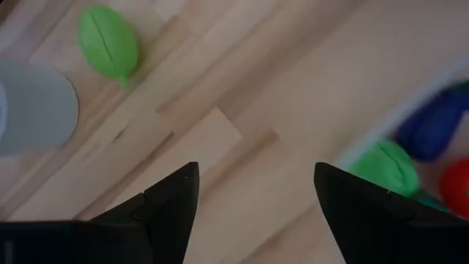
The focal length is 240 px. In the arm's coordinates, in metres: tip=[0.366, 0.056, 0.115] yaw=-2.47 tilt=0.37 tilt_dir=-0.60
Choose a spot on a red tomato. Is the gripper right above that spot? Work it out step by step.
Red tomato: pixel (455, 178)
Where the gripper would land: (261, 153)
Error right in the image ≈ 0.149 m
Error up in the image ≈ -0.016 m
Image right, in the arm's axes = (cos(yaw), sin(yaw)) = (cos(-2.47), sin(-2.47)) = (-0.783, -0.622)
Image up, in the arm's axes = (-sin(yaw), cos(yaw)) = (0.622, -0.783)
Move = error right × image right + error up × image up = 0.149 × (-0.783, -0.622) + (-0.016) × (0.622, -0.783) = (-0.127, -0.080) m
Target = tip + move = (0.366, 0.056) + (-0.127, -0.080) = (0.239, -0.024) m
Distance to move = √((-0.127)² + (-0.080)²) = 0.150 m
Lined up (within 0.02 m)? 0.150 ≥ 0.02, so no
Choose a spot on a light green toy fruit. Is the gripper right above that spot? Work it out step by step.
Light green toy fruit: pixel (106, 36)
Where the gripper would land: (261, 153)
Error right in the image ≈ -0.132 m
Error up in the image ≈ 0.105 m
Image right, in the arm's axes = (cos(yaw), sin(yaw)) = (cos(-2.47), sin(-2.47)) = (-0.783, -0.622)
Image up, in the arm's axes = (-sin(yaw), cos(yaw)) = (0.622, -0.783)
Move = error right × image right + error up × image up = -0.132 × (-0.783, -0.622) + 0.105 × (0.622, -0.783) = (0.169, 0.000) m
Target = tip + move = (0.366, 0.056) + (0.169, 0.000) = (0.535, 0.056) m
Distance to move = √(0.169² + 0.000²) = 0.169 m
Lined up (within 0.02 m)? 0.169 ≥ 0.02, so no
